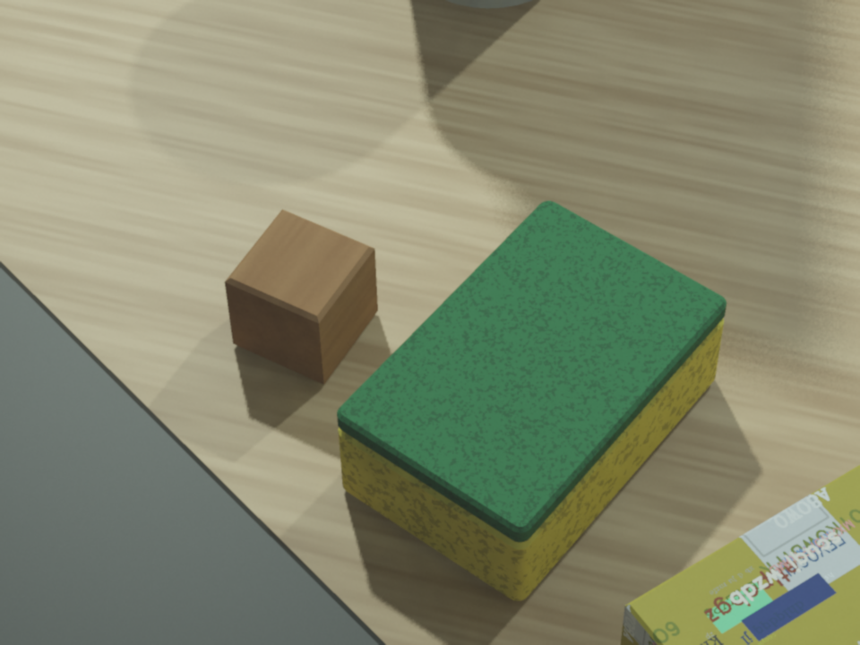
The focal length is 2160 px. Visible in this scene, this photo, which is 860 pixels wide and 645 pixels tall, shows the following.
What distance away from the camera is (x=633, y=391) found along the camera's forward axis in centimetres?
51.4

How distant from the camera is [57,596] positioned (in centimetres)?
50.6

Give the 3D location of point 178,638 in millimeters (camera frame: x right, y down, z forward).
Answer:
(-58, 73, 498)

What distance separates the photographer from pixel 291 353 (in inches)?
21.79

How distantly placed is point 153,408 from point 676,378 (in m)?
0.134

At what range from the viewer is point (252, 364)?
1.845ft

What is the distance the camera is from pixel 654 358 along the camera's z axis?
1.707ft

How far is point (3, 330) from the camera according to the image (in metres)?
0.555

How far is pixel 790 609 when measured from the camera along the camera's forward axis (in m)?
0.476

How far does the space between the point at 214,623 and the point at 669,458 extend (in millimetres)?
123

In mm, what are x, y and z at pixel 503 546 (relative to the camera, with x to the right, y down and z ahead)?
(17, 52, 500)

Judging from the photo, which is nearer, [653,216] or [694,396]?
[694,396]

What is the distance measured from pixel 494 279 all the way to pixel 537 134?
8.8 centimetres

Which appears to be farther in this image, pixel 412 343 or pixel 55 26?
pixel 55 26

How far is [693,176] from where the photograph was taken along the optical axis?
601 millimetres

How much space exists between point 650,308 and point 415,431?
0.068m

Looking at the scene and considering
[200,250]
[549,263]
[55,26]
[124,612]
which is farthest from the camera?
[55,26]
